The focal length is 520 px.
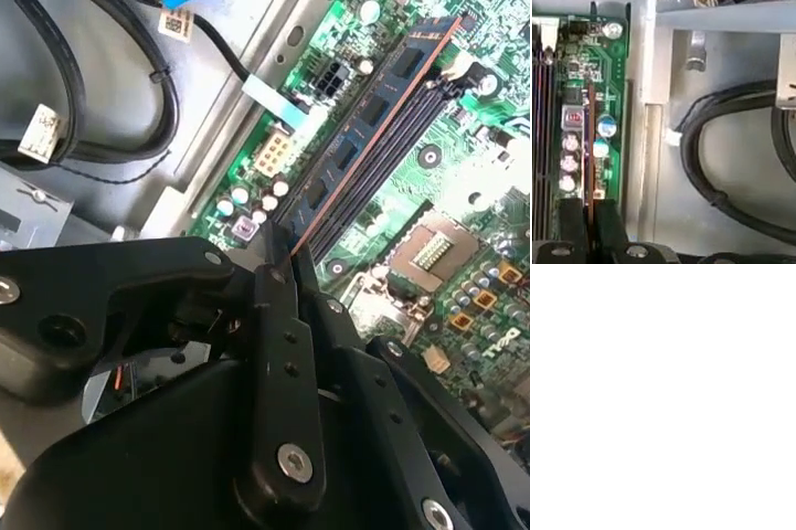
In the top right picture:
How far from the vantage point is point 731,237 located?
0.273 metres

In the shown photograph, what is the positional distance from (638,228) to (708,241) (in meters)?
0.037

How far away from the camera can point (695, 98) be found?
0.254 metres

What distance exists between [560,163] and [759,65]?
105mm

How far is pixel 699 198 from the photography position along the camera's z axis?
0.878 ft

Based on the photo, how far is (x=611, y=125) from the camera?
0.227 meters

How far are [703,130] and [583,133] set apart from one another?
70 mm

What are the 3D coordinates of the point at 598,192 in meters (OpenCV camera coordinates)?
(-0.030, 0.028, 0.237)

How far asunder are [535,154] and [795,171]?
0.114 m

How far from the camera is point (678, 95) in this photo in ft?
0.829

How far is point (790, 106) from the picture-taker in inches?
8.07

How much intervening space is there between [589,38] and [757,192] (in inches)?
4.61

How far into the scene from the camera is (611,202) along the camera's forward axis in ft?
0.547

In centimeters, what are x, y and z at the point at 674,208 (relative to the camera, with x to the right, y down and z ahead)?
(0.4, 3.7, 26.6)

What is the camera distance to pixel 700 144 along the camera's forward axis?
0.264 m

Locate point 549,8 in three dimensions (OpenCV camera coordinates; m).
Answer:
(-0.052, -0.056, 0.226)

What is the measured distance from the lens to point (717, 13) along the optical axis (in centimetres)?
15.1
